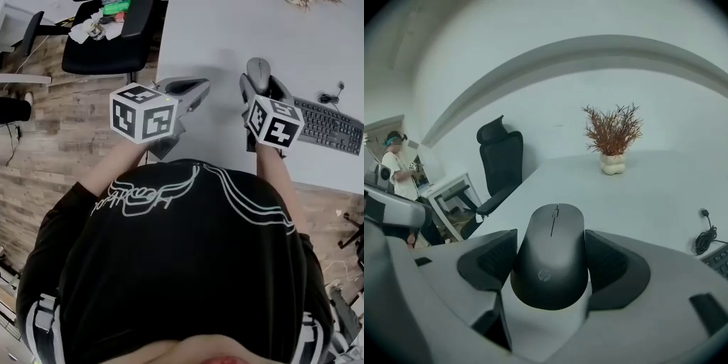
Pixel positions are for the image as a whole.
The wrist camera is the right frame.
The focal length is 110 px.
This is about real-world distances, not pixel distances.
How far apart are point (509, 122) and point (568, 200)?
0.801 meters

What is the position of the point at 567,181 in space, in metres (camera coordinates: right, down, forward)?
(0.087, -0.001, 0.423)

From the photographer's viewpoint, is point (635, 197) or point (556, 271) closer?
point (556, 271)

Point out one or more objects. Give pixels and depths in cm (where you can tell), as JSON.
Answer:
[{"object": "white pot", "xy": [613, 166], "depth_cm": 37.1}, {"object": "black cable", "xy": [705, 239]}, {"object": "dark grey mouse", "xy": [553, 234], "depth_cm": 9.0}]

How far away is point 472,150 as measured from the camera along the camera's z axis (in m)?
1.040

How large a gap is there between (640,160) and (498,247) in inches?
26.86

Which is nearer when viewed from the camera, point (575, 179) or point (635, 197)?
point (635, 197)

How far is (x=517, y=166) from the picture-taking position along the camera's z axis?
29.72 inches

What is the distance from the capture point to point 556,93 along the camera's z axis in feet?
1.954

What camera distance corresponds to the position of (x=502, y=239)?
0.072 meters

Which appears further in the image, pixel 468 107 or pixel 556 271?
pixel 468 107

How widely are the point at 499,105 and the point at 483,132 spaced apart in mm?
258

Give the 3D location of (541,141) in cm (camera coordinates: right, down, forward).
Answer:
(-3.6, -31.1, 78.3)

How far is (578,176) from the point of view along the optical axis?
449 mm

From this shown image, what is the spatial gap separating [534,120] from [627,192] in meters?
0.747

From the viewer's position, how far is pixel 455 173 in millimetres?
1323

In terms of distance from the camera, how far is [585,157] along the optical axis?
66.4cm

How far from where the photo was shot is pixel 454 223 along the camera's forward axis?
1.505 meters
